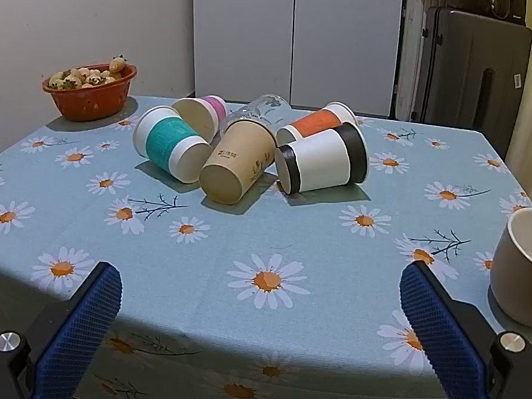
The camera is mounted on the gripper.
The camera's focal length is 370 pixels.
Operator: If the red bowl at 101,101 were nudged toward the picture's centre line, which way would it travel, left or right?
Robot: right
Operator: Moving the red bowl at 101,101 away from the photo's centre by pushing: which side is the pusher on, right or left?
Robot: right
